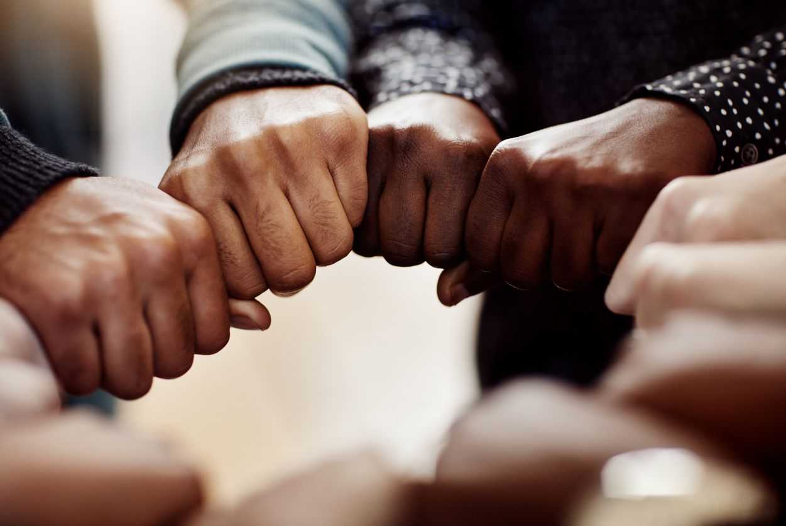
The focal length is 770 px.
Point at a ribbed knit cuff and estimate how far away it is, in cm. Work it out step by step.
Pixel: (235, 86)
Edge pixels: (174, 113), (342, 80)
Span in the image = √((342 − 174)² + (113 − 80)²) = 171 px
True span ≈ 7.6 cm
Distance = focal length × true span / span in the image = 770 × 7.6 / 171 = 34.2 cm
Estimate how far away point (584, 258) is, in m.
0.308
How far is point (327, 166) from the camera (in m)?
0.318
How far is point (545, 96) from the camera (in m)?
0.430
